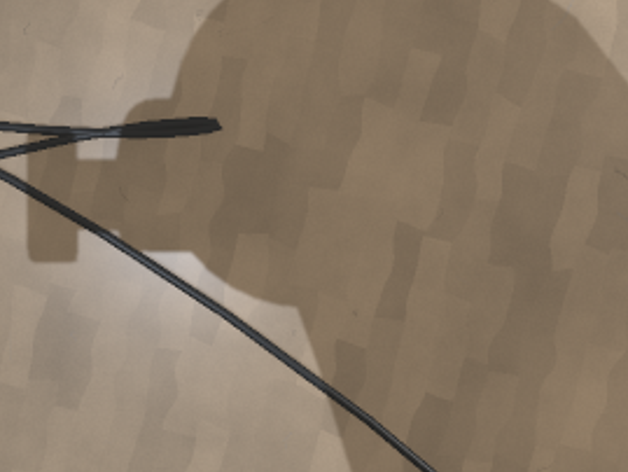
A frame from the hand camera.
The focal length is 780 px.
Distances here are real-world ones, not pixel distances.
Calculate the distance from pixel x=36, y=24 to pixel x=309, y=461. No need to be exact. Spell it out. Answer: Nineteen centimetres.
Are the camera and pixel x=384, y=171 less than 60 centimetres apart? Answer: Yes.
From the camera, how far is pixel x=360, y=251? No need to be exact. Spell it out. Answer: Twenty-nine centimetres.
